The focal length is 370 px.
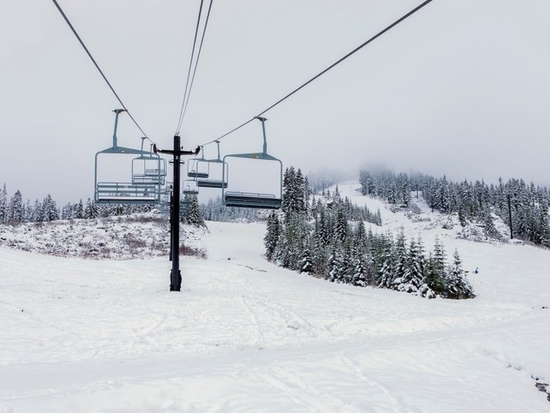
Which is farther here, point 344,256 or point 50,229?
point 50,229

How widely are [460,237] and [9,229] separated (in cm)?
7981

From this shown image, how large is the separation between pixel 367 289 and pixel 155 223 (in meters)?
52.5

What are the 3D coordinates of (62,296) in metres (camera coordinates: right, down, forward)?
(-10.10, 4.28, 18.15)

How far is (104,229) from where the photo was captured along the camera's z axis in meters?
61.9

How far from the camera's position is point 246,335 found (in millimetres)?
12164

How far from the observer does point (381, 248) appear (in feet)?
133

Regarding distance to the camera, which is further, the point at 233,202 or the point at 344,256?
the point at 344,256

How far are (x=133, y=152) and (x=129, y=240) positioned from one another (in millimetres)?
44800

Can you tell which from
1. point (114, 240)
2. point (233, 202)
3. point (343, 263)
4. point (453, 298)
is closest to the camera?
point (233, 202)

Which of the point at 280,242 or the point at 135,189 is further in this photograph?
the point at 280,242

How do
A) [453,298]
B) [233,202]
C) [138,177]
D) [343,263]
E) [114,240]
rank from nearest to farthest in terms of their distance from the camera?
[233,202]
[138,177]
[453,298]
[343,263]
[114,240]

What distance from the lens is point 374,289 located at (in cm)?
3234

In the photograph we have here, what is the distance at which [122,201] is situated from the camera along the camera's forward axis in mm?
16936

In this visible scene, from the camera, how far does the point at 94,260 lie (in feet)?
126

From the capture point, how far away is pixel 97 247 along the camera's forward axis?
50.2m

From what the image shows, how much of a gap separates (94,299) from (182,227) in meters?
59.2

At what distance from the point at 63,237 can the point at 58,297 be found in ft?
128

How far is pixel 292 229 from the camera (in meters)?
56.3

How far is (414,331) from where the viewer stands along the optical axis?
13.8 meters

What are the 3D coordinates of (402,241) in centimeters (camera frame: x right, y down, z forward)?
(1149, 312, 3238)

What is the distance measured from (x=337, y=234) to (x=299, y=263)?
16541 mm

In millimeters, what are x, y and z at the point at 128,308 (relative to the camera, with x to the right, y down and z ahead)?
(-6131, 4264, 15771)
